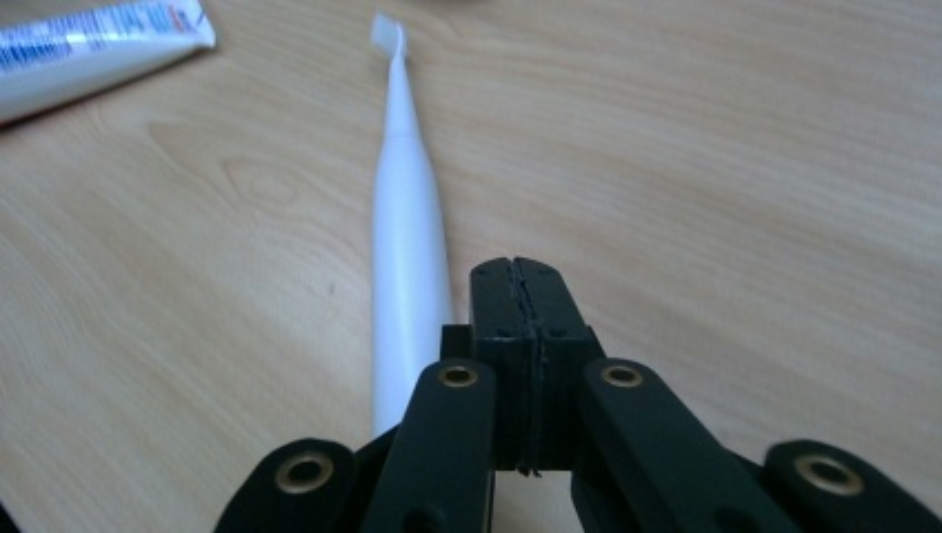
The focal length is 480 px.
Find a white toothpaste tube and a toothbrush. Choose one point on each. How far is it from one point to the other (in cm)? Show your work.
White toothpaste tube: at (69, 54), depth ≈ 23.7 cm
Toothbrush: at (409, 258), depth ≈ 15.4 cm
Difference in the image plane ≈ 20.6 cm
Depth difference = 23.7 − 15.4 = 8.3 cm
Total distance = √(difference in the image plane² + depth difference²) = √(20.6² + 8.3²) = 22.2 cm
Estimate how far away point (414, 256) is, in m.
0.155
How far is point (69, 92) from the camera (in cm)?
24.3
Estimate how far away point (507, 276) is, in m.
0.100
